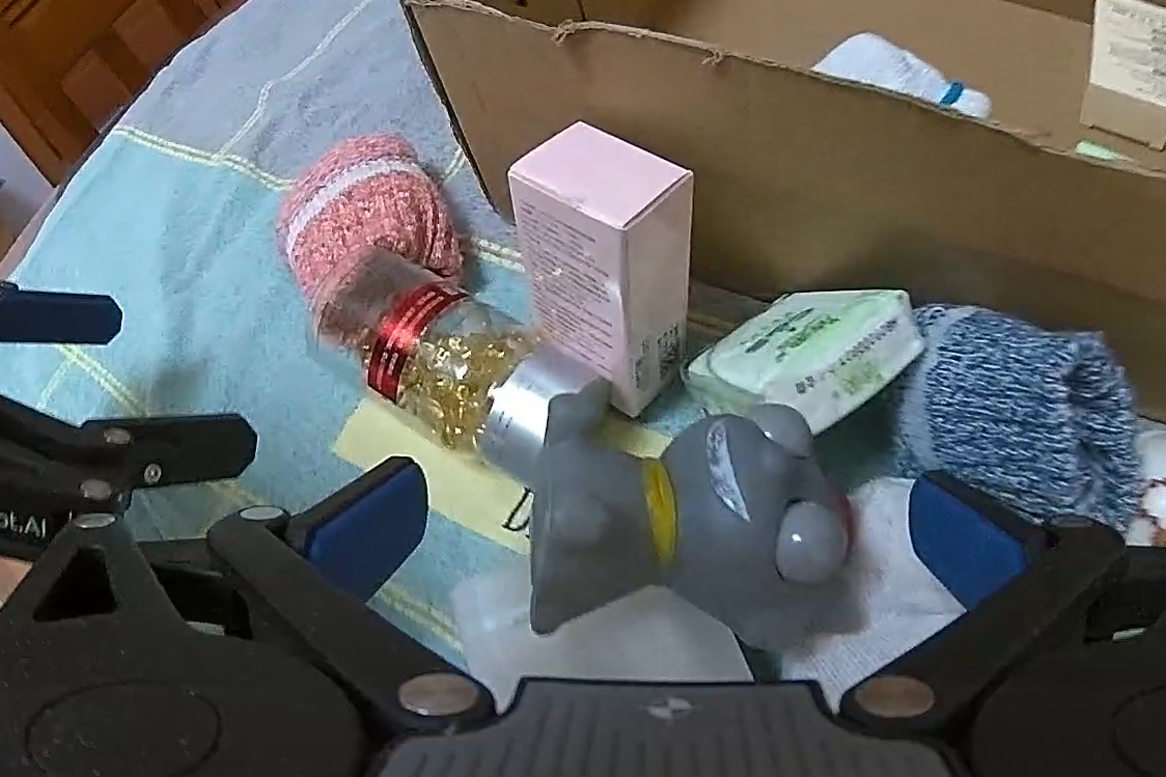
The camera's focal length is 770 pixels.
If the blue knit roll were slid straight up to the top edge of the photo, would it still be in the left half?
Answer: no
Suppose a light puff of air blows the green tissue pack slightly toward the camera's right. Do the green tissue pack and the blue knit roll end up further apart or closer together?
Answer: closer together
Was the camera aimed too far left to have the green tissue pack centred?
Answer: yes
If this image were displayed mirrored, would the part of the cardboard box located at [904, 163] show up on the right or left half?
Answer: left
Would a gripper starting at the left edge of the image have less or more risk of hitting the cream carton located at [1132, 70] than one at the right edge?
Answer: less
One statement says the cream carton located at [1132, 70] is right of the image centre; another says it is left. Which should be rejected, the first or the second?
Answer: the second
